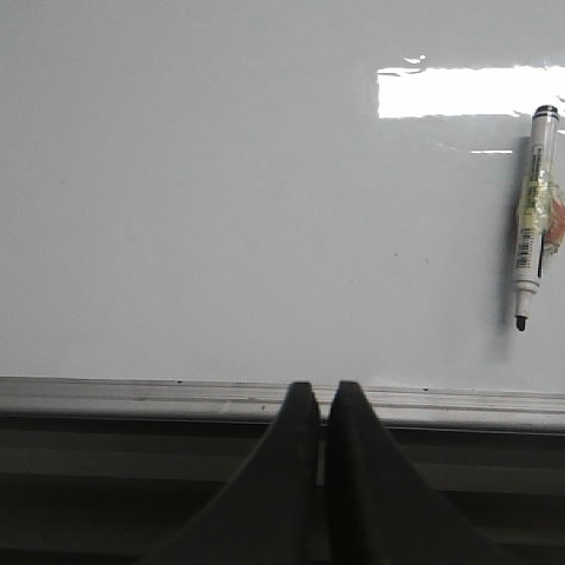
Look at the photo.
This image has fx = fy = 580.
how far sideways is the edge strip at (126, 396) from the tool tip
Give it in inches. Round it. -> 4 inches to the left.
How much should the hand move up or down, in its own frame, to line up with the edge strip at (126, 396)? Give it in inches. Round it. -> 4 inches down.
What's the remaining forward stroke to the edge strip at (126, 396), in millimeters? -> Approximately 181 millimeters.
